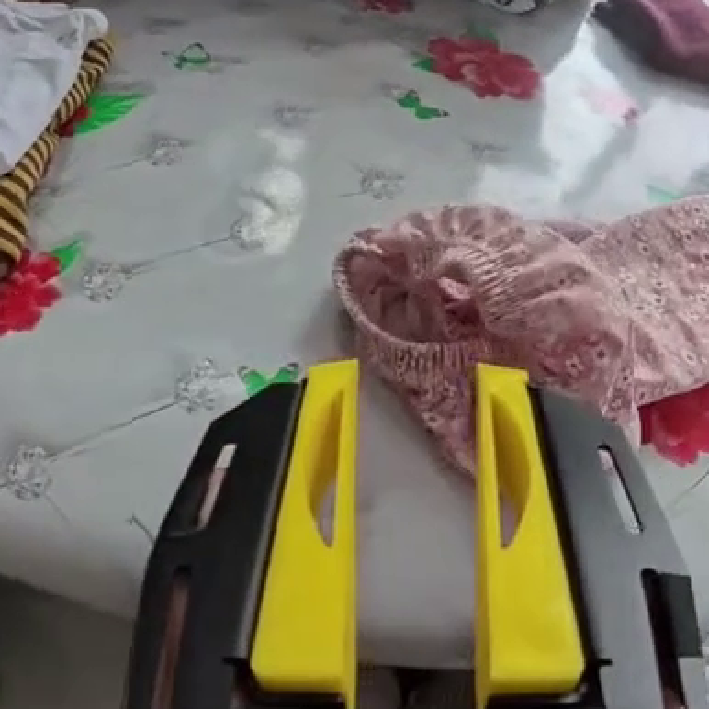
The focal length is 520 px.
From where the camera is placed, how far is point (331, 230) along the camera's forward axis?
48.2cm

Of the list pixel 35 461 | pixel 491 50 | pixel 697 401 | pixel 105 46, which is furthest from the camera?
pixel 491 50

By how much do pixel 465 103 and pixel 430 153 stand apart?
0.125 metres

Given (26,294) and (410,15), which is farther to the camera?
(410,15)

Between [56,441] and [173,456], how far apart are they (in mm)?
95

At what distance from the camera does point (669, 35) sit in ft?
2.337

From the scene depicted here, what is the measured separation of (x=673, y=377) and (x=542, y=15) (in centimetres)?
75.3

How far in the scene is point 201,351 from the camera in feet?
1.337

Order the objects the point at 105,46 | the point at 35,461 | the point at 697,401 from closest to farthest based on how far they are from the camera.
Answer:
the point at 35,461 < the point at 697,401 < the point at 105,46

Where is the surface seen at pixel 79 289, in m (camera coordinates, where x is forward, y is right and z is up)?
(0.426, -0.244, 0.058)

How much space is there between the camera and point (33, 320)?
0.404 metres

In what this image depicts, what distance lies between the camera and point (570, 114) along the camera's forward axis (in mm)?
638

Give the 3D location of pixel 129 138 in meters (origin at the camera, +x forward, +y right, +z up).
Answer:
(0.518, -0.252, 0.234)

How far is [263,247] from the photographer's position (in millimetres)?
465

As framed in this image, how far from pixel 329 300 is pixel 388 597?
245mm

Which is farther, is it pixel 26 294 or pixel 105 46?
pixel 105 46

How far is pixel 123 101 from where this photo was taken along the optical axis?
1.794ft

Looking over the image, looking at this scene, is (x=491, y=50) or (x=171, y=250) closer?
(x=171, y=250)

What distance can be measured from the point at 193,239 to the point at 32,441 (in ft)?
0.735

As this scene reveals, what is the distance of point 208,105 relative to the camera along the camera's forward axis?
0.555 meters

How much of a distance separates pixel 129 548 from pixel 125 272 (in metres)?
0.235

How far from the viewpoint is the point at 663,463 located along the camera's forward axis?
0.398m

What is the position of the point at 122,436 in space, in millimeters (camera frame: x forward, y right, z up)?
(365, -174, -59)
